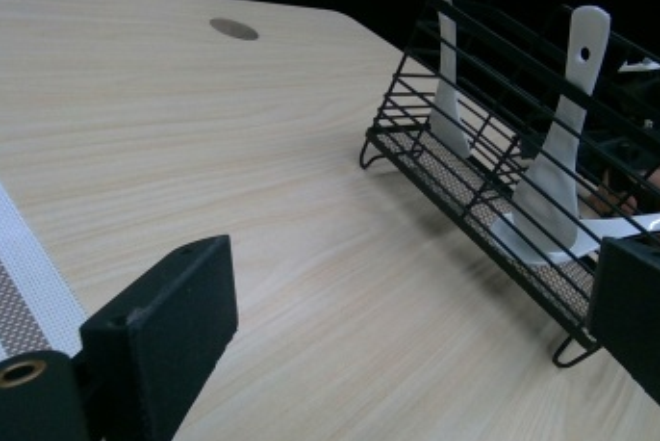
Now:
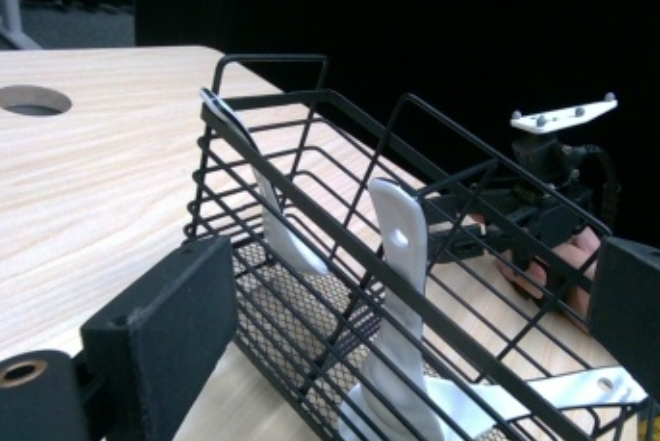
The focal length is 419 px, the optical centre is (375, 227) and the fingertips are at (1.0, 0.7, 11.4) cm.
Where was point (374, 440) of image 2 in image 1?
[520, 243]
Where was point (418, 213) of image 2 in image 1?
[607, 30]
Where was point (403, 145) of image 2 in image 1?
[550, 47]
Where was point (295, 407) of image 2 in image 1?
[457, 221]
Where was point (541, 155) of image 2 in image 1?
[645, 90]
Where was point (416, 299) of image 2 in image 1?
[585, 99]
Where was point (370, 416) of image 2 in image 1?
[519, 228]
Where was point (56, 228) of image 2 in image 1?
[269, 106]
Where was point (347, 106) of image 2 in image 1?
[505, 21]
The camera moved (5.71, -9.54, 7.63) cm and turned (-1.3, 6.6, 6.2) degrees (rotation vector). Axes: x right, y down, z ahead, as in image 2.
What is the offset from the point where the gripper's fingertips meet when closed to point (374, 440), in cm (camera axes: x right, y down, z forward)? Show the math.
Same point in image 1: (520, 243)
Lens distortion: small
Without the rotation = (520, 243) rotated by (1.3, -6.6, -6.2) degrees = (468, 220)
Shift in y = 220 − 440 = -220 px
Pixels from centre = 220 − 227 = -7 px
Depth = (focal length × move down − pixels from centre × move ahead) / shift = (419 × (-9.54) − (-7) × 7.63) / (-220) = (-3997.26 − (-53.41)) / (-220) = -3943.85 / (-220) = 17.9 cm
Right of the camera = (x − centre x) × depth / focal length = (374 − 375) × 17.9 / 419 = 0.0 cm
Down from the camera = (y − centre y) × depth / focal length = (440 − 227) × 17.9 / 419 = 9.1 cm
From the fingertips = (right, down, depth) − fingertips = (0.0, 9.1, 17.9) − (1.0, 0.7, 11.4) = (-1.0, 8.4, 6.5) cm
Is that point where the fingertips would close? no
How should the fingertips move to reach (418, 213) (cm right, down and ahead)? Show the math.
Same point in image 1: (607, 30)
Lens distortion: small
Without the rotation = (607, 30) rotated by (1.3, -6.6, -6.2) degrees = (528, 8)
Shift in y = 8 − 213 = -205 px
Pixels from centre = 8 − 227 = -219 px
Depth = (focal length × move down − pixels from centre × move ahead) / shift = (419 × (-9.54) − (-219) × 7.63) / (-205) = (-3997.26 − (-1670.97)) / (-205) = -2326.29 / (-205) = 11.3 cm
Right of the camera = (x − centre x) × depth / focal length = (418 − 375) × 11.3 / 419 = 1.2 cm
Down from the camera = (y − centre y) × depth / focal length = (213 − 227) × 11.3 / 419 = -0.4 cm
From the fingertips = (right, down, depth) − fingertips = (1.2, -0.4, 11.3) − (1.0, 0.7, 11.4) = (0.2, -1.1, -0.1) cm
Is that point where the fingertips would close? maybe
